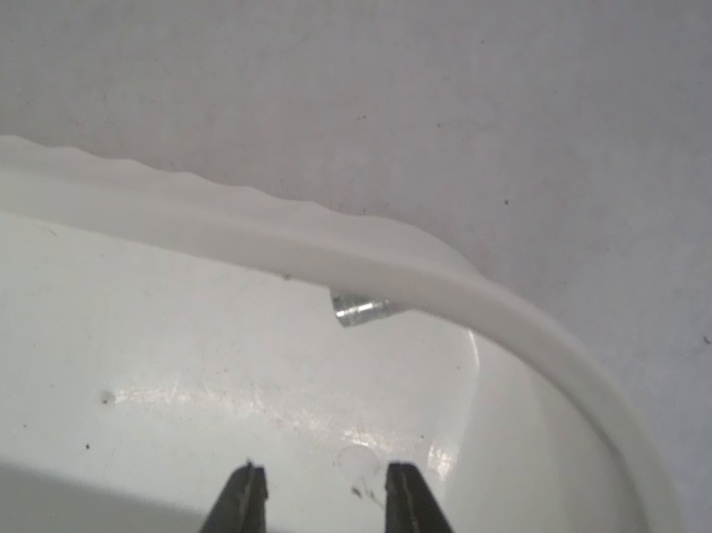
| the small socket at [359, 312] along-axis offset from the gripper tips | 1.7 inches. |
